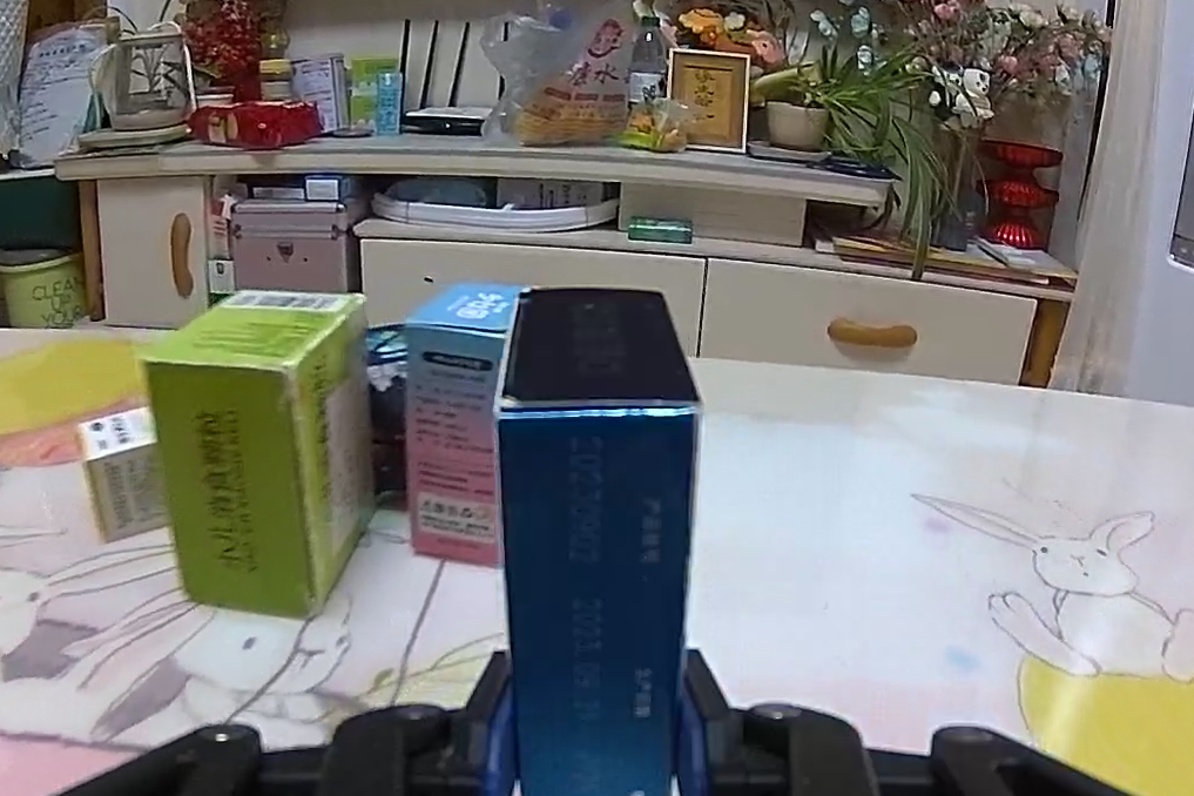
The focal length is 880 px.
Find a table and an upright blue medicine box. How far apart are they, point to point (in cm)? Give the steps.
Table: at (1078, 491), depth ≈ 35.2 cm
Upright blue medicine box: at (597, 573), depth ≈ 9.8 cm
Difference across the image ≈ 21.2 cm
Depth difference = 35.2 − 9.8 = 25.4 cm
Total distance = √(difference across the image² + depth difference²) = √(21.2² + 25.4²) = 33.1 cm
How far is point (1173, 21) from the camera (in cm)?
94.8
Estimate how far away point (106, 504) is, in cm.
27.7
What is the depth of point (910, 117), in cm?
121.5
